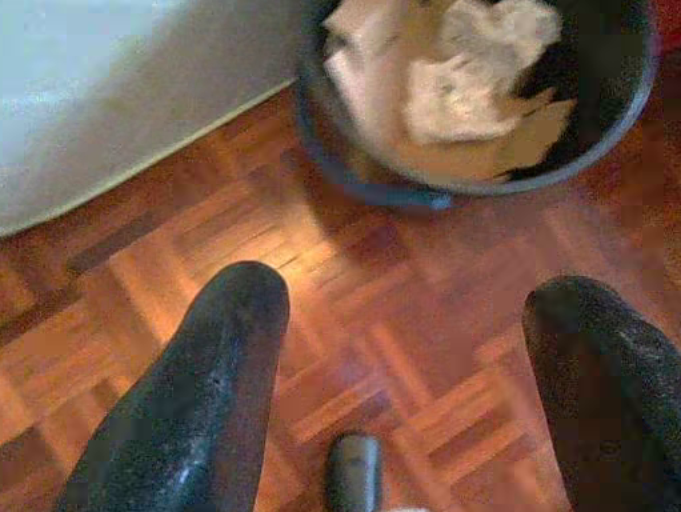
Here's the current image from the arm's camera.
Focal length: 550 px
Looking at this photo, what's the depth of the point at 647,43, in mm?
426 mm
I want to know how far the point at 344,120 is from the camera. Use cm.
45.9 cm
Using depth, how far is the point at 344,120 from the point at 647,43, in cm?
25.1 cm
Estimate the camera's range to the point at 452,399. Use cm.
64.1 cm
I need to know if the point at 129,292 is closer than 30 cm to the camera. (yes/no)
No
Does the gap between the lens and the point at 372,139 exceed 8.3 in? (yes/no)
Yes
